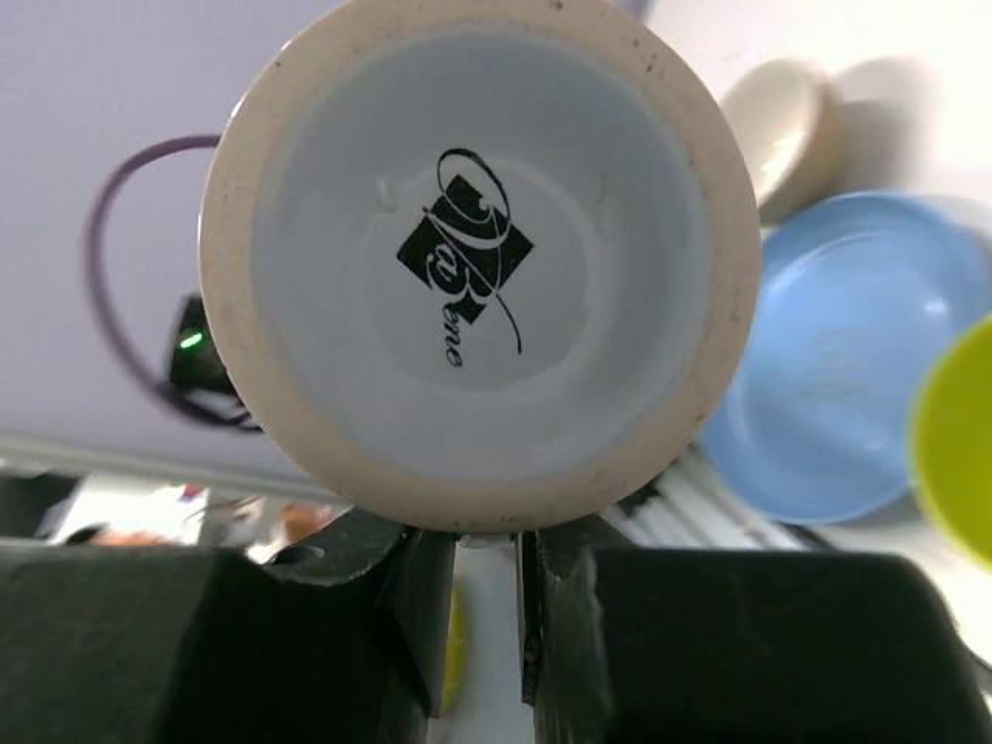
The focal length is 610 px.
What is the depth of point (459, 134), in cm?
7.7
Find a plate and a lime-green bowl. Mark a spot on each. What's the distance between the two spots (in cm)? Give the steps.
Plate: at (873, 282), depth: about 35.2 cm
Lime-green bowl: at (952, 422), depth: about 25.8 cm
Gap in the image plane: about 7.7 cm
Depth gap = 35.2 - 25.8 = 9.4 cm
Total distance = sqrt(gap in the image plane^2 + depth gap^2) = sqrt(7.7^2 + 9.4^2) = 12.2 cm
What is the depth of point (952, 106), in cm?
33.7
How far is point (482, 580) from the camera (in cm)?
78.9
